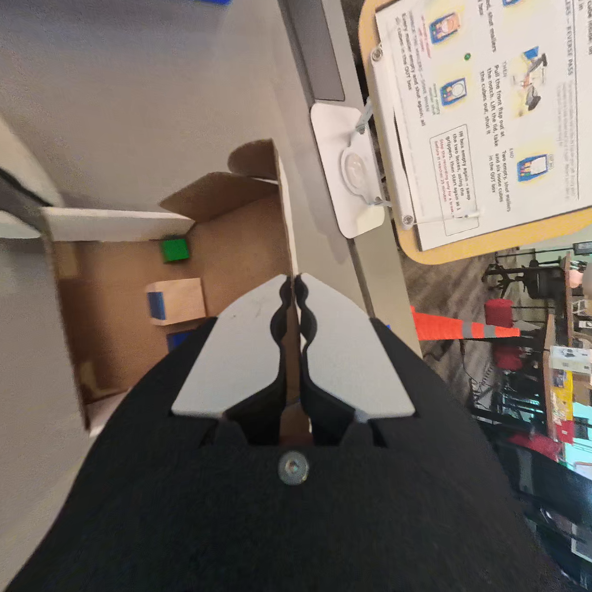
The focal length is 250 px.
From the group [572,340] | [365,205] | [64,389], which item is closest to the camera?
[64,389]

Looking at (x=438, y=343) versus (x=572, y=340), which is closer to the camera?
(x=438, y=343)

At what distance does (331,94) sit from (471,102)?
243 millimetres

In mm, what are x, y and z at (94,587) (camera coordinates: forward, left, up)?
(36, 29, -42)

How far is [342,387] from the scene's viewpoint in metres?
0.07

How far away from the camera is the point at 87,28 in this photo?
218mm

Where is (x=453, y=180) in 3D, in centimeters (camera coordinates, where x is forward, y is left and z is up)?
(31.9, -20.3, 14.8)

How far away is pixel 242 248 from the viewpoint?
0.654 ft

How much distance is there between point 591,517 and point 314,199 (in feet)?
9.84

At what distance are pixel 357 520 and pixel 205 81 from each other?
39.5 centimetres

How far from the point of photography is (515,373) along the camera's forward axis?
4.17m

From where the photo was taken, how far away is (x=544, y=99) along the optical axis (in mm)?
274

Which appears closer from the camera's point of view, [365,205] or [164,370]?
[164,370]

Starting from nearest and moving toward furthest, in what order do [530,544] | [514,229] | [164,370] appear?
[530,544]
[164,370]
[514,229]

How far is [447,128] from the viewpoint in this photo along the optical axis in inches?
11.88

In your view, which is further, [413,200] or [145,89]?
[413,200]

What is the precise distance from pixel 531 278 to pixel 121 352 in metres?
4.97

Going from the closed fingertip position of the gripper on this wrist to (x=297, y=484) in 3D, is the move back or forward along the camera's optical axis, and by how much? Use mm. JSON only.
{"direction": "back", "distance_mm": 96}

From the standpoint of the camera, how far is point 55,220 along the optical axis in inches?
6.57

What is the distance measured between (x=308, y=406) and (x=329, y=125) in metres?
0.48

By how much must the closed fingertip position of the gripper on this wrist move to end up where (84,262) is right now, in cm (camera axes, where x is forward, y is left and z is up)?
(6.4, 17.6, 1.8)

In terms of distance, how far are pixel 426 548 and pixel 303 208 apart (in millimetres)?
392

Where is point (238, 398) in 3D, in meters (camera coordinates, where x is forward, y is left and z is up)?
(0.066, 0.015, -0.027)

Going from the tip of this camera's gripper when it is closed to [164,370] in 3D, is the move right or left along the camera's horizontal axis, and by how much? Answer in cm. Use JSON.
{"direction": "left", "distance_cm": 3.8}

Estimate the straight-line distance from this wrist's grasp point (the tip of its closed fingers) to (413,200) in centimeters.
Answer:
27.6

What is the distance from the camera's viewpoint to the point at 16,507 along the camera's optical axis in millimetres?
185

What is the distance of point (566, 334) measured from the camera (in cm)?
318.3
